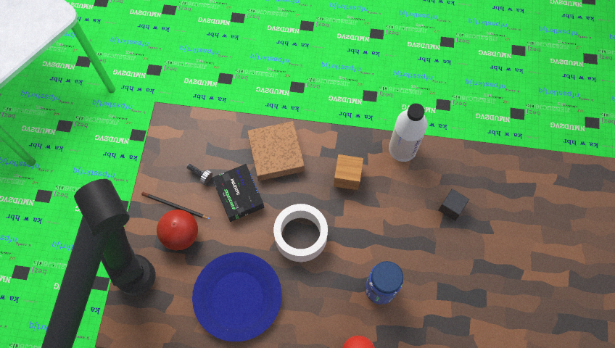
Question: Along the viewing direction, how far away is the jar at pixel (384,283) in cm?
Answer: 112 centimeters

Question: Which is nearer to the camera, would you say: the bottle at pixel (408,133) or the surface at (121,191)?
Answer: the bottle at pixel (408,133)

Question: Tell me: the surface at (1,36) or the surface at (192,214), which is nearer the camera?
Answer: the surface at (192,214)

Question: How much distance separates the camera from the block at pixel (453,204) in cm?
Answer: 125 centimeters

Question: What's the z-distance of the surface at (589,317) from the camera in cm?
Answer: 121 centimeters

